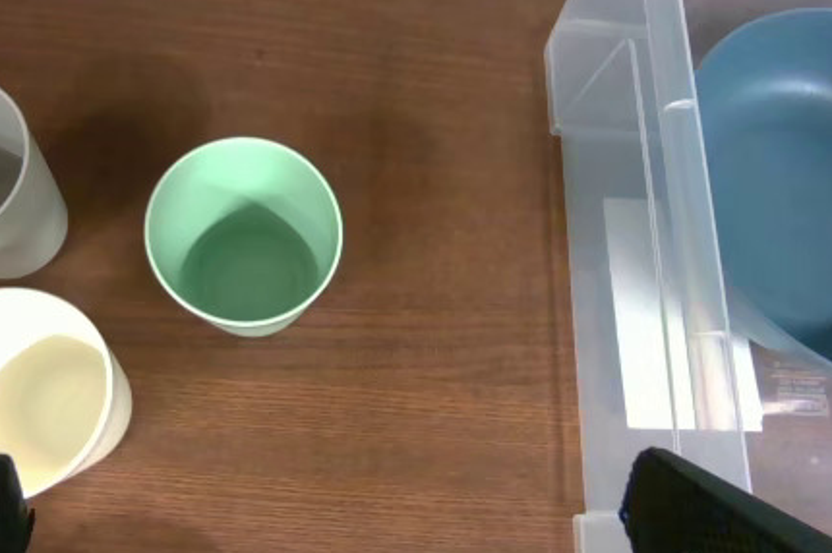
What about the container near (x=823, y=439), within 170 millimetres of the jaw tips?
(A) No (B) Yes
(A)
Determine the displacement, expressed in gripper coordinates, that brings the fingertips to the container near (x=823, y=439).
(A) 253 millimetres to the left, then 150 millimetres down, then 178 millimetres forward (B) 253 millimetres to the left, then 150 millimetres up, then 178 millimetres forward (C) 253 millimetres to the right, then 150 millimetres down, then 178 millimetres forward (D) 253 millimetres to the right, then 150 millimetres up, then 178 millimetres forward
(C)
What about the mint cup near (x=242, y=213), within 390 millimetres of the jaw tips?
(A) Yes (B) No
(A)
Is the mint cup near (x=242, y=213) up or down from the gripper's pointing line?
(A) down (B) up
(A)
